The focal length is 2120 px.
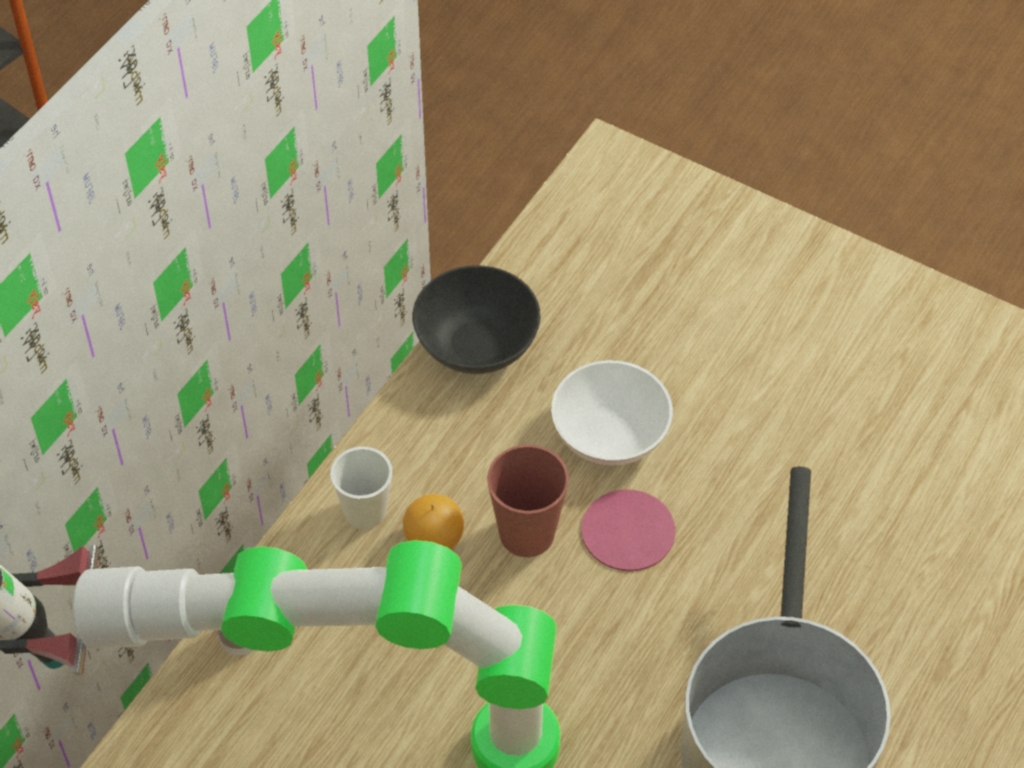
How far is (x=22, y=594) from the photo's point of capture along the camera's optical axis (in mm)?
2045

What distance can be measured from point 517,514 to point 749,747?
0.338m

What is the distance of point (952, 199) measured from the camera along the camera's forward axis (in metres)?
3.584

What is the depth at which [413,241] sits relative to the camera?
307.5 centimetres

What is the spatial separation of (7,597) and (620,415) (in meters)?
0.742

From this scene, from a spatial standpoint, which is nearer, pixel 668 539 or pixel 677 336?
pixel 668 539

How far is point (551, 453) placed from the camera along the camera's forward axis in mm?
2257

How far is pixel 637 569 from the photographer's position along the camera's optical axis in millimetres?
2299

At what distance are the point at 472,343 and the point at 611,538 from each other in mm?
307

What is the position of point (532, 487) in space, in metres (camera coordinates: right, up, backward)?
(0.022, -0.113, -2.311)

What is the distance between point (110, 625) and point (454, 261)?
1.577 meters

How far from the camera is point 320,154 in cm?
267.8

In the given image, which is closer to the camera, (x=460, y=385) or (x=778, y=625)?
(x=778, y=625)

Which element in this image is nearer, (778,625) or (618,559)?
(778,625)

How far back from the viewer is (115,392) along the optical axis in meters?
2.475

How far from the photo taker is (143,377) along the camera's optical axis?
2.521 meters

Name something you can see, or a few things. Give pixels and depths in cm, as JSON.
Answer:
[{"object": "cup", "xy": [362, 485], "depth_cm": 234.2}, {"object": "coaster", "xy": [628, 530], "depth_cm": 232.7}]

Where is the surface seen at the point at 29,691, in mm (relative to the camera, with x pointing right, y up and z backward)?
(-596, -380, -2620)
